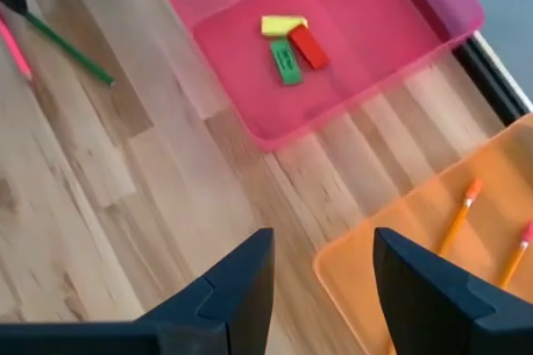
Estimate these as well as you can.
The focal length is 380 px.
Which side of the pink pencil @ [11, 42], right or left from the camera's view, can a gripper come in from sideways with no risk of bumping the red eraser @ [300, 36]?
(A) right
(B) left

(B) left

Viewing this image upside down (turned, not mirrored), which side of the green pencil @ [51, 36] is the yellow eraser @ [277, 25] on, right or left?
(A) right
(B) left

(B) left

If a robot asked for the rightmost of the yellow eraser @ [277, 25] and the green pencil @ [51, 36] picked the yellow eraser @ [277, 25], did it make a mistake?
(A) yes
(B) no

(B) no

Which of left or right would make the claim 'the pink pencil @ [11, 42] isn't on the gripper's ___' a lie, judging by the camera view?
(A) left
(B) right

(A) left

